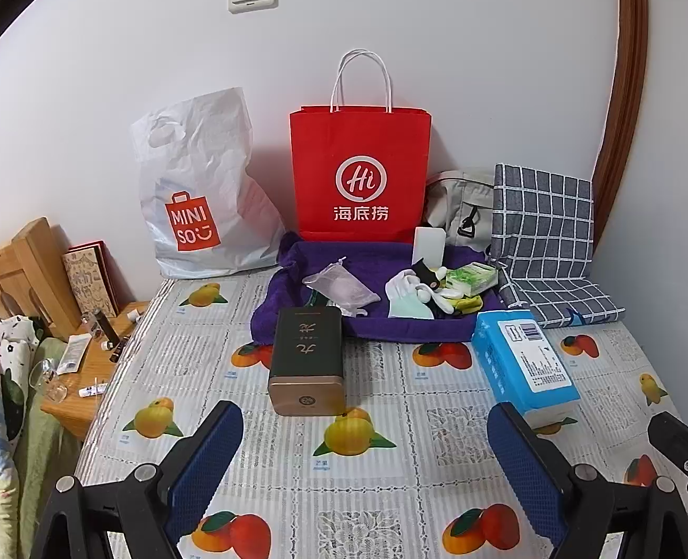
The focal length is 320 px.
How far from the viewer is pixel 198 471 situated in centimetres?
7.2

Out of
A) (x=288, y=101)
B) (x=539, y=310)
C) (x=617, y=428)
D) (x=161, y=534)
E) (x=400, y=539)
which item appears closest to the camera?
(x=161, y=534)

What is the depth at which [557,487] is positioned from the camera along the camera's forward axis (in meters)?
0.05

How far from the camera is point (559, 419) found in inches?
12.06

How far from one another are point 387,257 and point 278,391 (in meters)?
0.35

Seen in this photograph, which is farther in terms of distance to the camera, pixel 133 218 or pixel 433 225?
pixel 133 218

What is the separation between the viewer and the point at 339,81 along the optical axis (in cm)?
53.1

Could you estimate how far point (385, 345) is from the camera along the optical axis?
16.99 inches

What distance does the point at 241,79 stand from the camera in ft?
1.69

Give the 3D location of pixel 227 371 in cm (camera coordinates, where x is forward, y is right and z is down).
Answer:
(39.7, -15.6, 11.8)

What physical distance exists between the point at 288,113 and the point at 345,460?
58.5 cm

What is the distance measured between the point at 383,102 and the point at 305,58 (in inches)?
6.86

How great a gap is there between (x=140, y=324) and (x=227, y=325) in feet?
0.56

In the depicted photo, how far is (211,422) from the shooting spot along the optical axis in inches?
3.51

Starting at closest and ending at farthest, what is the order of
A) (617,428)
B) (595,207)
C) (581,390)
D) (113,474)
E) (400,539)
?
(400,539) < (113,474) < (617,428) < (581,390) < (595,207)

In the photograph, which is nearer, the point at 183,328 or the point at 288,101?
the point at 183,328

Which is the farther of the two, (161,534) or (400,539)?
(400,539)

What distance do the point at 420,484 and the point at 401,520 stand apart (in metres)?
0.05

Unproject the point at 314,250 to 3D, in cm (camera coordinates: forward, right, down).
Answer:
(58.8, -5.4, -5.3)

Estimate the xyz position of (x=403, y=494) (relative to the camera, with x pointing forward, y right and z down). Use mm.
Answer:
(264, 57, 211)

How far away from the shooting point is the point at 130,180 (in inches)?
23.94

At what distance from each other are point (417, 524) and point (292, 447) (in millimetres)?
155

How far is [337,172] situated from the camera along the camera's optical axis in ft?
1.73
